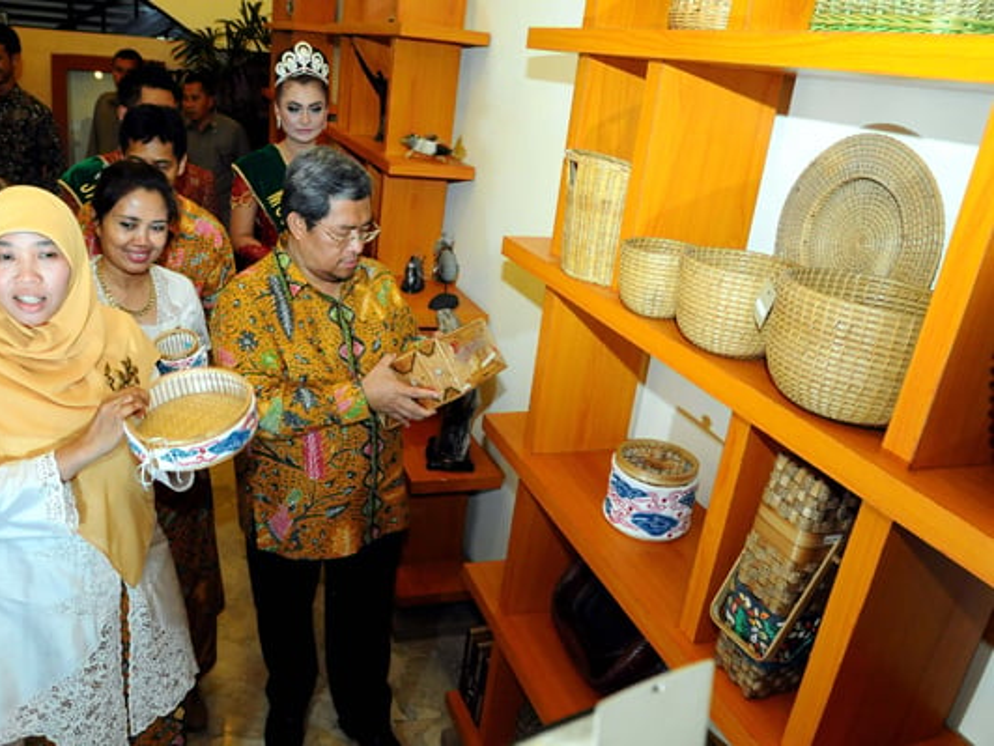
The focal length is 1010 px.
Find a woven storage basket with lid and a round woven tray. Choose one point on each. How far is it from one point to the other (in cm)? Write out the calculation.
Woven storage basket with lid: at (781, 580), depth ≈ 174.7 cm
Round woven tray: at (866, 212), depth ≈ 188.9 cm
Offset across the image ≈ 69.3 cm
Depth offset = 188.9 - 174.7 = 14.2 cm
Straight-line distance = sqrt(offset across the image^2 + depth offset^2) = sqrt(69.3^2 + 14.2^2) = 70.7 cm
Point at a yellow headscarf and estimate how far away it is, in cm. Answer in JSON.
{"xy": [32, 382], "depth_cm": 224.7}
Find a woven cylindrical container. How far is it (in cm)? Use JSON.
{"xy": [843, 343], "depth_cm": 152.3}
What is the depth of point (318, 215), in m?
2.532
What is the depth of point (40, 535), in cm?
222.8
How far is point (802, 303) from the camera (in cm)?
157.4
